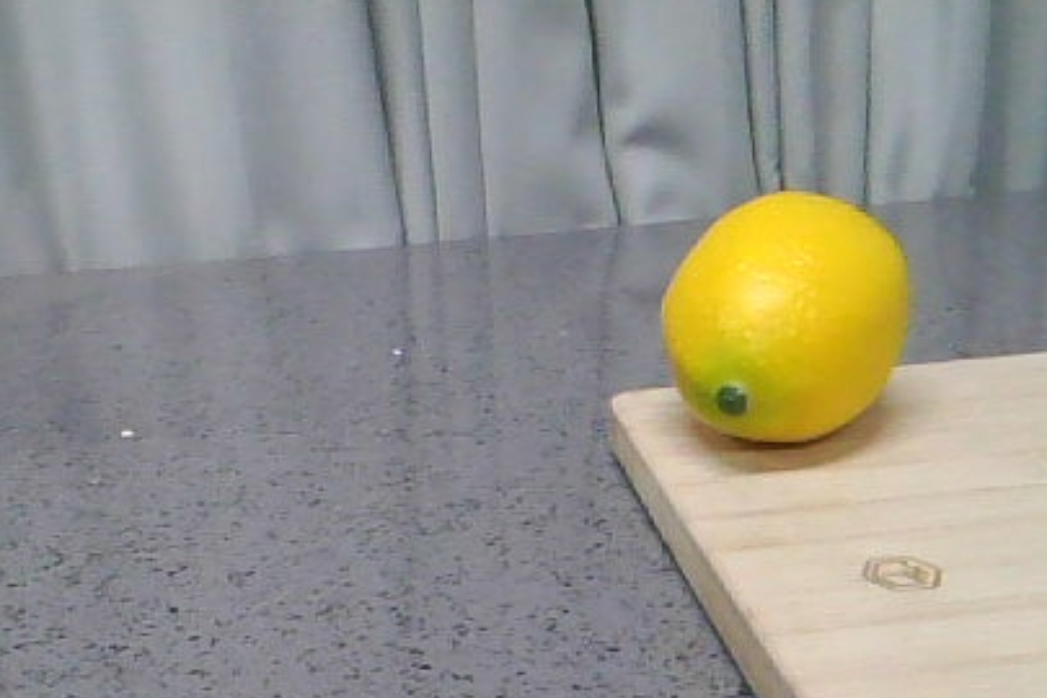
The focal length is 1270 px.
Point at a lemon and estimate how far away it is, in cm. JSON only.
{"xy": [789, 301], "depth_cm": 33.2}
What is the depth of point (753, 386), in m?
0.34
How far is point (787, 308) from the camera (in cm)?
33.2
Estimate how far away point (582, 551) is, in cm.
35.4
